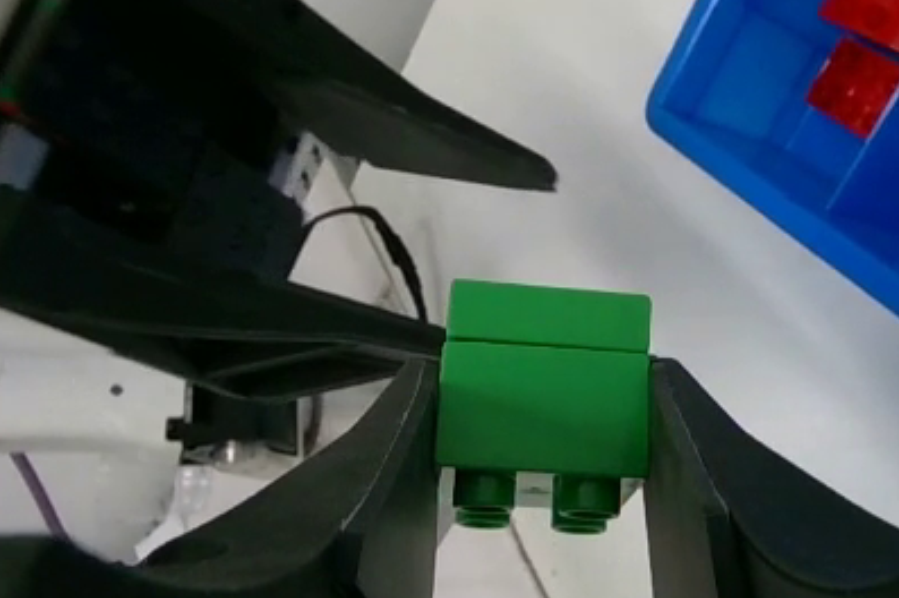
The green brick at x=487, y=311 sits 13.6 centimeters from the camera.
